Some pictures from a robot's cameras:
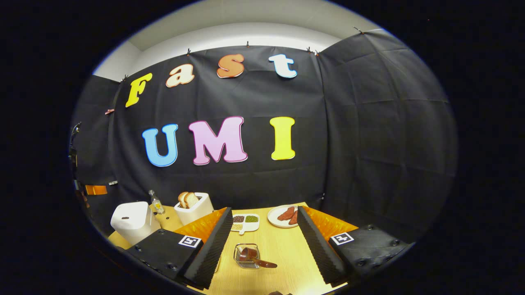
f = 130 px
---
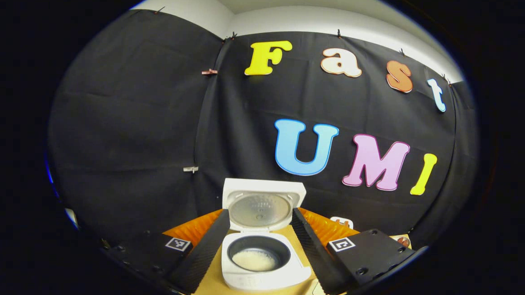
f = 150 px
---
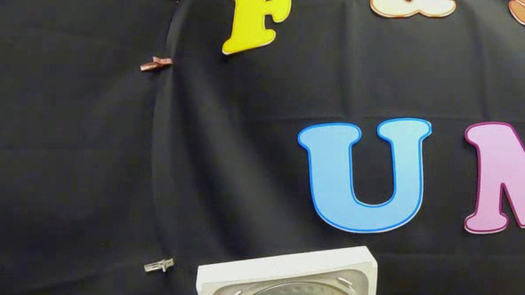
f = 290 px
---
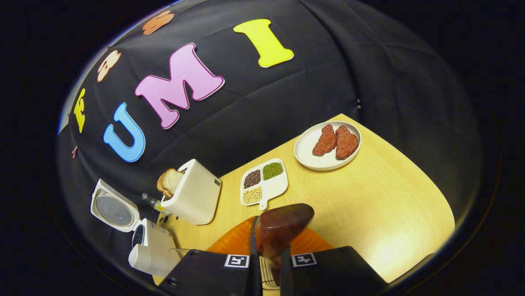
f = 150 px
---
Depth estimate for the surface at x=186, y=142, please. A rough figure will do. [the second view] About 82 centimeters
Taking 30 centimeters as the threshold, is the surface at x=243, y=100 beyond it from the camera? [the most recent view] Yep
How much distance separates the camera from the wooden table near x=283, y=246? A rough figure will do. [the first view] About 38 centimeters
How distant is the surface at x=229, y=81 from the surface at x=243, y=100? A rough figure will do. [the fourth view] About 11 centimeters
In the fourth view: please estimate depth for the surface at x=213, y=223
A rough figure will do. About 38 centimeters
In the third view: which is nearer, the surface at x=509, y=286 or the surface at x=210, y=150 The surface at x=509, y=286
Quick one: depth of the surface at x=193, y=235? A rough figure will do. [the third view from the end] About 9 centimeters
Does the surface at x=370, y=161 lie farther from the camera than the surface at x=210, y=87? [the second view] Nope
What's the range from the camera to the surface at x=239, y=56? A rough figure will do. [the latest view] About 44 centimeters
